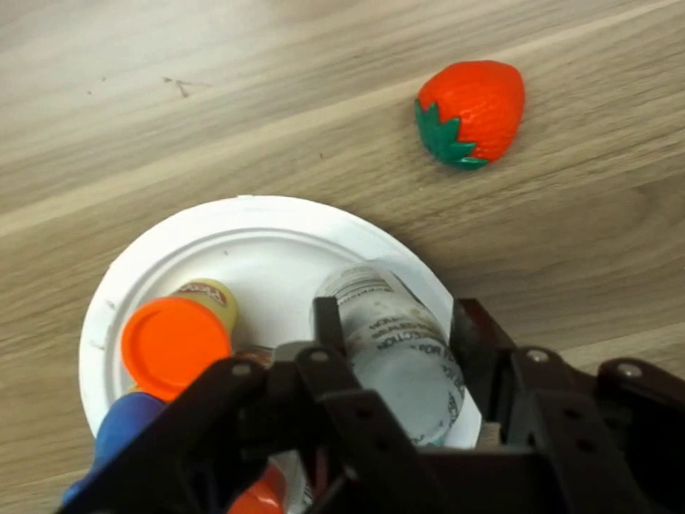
Question: Before I do anything, I need to know how wide the orange toy is. A rough figure will do. Tell me briefly.
Answer: Close to 0.04 m.

Question: Depth to the orange toy, please. A rough figure will do. Tell me briefly.
Answer: Close to 0.21 m.

Question: Depth estimate for the white plate, please. A rough figure will do. Tell me briefly.
Answer: Somewhere near 0.25 m.

